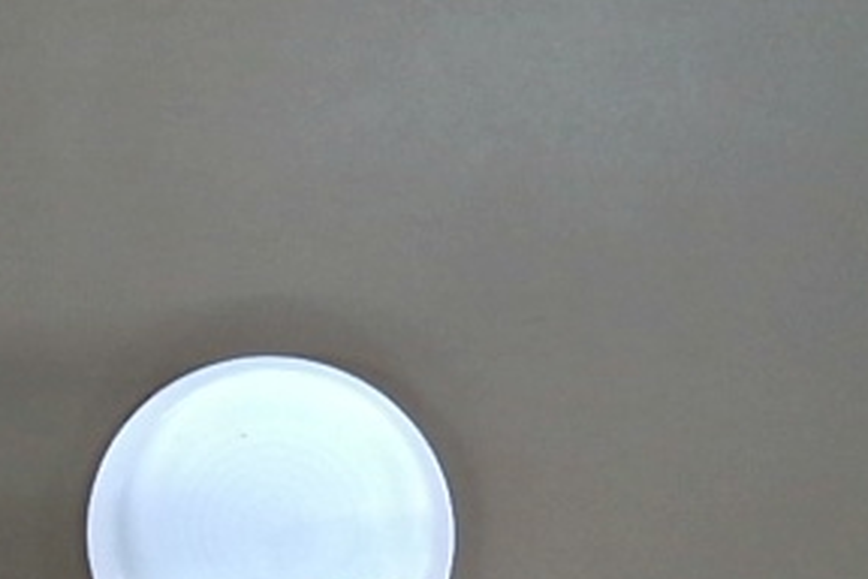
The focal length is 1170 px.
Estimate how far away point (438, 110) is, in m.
0.58
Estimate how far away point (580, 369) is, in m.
0.59
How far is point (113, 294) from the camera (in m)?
0.59
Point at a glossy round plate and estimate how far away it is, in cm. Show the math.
Location: (266, 487)
Edge pixels: (88, 535), (453, 535)
Span in the image = 453 − 88 = 365 px
Actual span ≈ 18.5 cm
Distance from the camera = focal length × actual span / span in the image = 1170 × 18.5 / 365 = 59.3 cm
